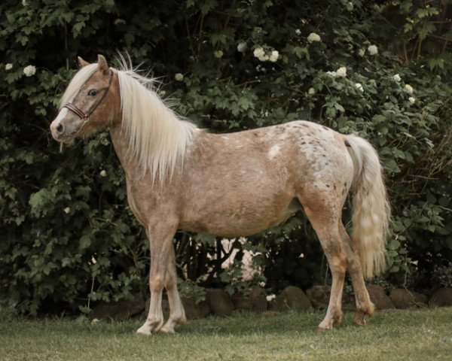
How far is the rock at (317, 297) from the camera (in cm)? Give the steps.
Edge pixels: (319, 285), (319, 309)
Actual span: about 24.0 cm
Span in pixels = 309 - 285 = 24 px
Focal length: about 1510 px
Depth = focal length * actual span / span in pixels = 1510 * 24.0 / 24 = 1510.0 cm
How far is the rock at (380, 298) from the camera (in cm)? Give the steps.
Edge pixels: (373, 284), (386, 309)
Actual span: about 27.5 cm
Span in pixels = sqrt((386 - 373)^2 + (309 - 284)^2) = 28 px
Depth = focal length * actual span / span in pixels = 1510 * 27.5 / 28 = 1483.0 cm
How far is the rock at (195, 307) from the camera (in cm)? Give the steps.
Edge pixels: (184, 308), (209, 308)
Actual span: about 23.9 cm
Span in pixels = 209 - 184 = 25 px
Depth = focal length * actual span / span in pixels = 1510 * 23.9 / 25 = 1443.6 cm
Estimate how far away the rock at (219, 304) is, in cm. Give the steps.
Edge pixels: (219, 288), (219, 316)
Actual span: about 26.4 cm
Span in pixels = 316 - 288 = 28 px
Depth = focal length * actual span / span in pixels = 1510 * 26.4 / 28 = 1423.7 cm
